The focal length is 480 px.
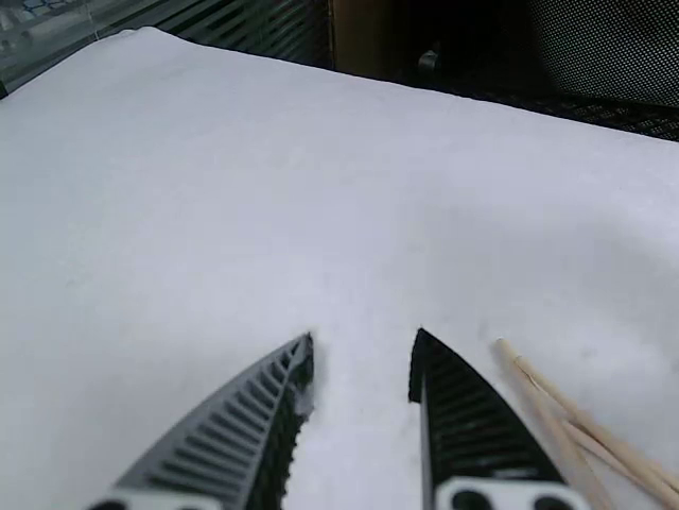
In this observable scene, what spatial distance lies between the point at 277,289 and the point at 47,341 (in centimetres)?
12.7

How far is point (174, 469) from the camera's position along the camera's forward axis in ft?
0.276

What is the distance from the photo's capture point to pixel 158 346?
259 millimetres

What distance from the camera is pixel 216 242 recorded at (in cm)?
31.5

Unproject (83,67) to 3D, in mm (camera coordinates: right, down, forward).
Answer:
(-261, -192, 490)

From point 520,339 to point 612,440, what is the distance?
6.3cm

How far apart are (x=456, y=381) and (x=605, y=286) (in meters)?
0.225

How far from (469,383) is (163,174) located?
318 mm

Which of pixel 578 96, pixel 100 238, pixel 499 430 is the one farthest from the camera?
pixel 578 96

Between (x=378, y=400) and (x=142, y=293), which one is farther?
(x=142, y=293)

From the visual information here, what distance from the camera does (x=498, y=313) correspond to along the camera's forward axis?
27.5 centimetres

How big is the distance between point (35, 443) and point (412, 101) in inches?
15.21

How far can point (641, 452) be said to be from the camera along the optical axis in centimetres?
22.1

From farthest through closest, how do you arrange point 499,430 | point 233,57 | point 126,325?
1. point 233,57
2. point 126,325
3. point 499,430

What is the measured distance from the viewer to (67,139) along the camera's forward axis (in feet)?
1.299

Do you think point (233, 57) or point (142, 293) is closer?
point (142, 293)

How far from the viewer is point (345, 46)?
104.4 centimetres

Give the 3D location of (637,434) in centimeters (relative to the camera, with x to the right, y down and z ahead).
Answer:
(14.0, 8.4, 22.6)

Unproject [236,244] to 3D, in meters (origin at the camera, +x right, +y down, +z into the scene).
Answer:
(-0.068, -0.007, 0.313)

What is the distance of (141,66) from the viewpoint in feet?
1.623

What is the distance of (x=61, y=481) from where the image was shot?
0.211 m

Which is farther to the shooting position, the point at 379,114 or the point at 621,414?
the point at 379,114

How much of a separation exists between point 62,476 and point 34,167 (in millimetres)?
254
